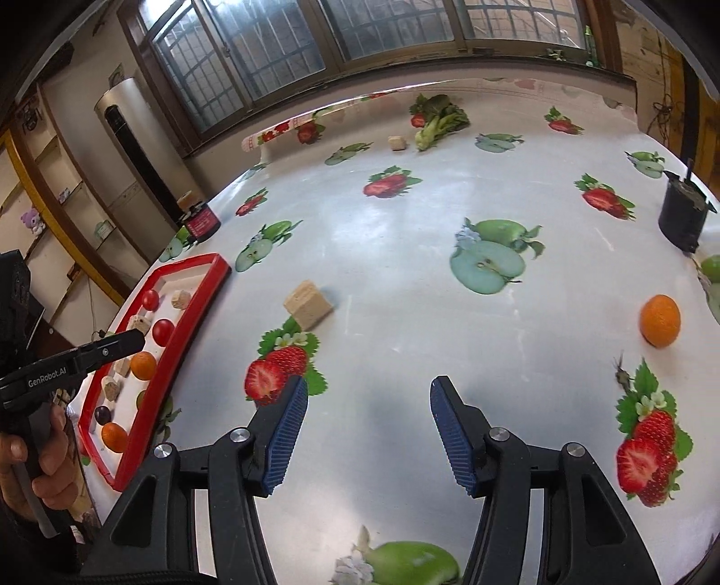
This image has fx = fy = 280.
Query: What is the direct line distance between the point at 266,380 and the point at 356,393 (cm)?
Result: Best guess: 7.6 cm.
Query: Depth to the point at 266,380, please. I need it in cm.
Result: Around 19.9 cm.
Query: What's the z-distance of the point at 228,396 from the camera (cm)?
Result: It's about 20.0 cm away.
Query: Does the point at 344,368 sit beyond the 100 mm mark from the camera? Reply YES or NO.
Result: YES
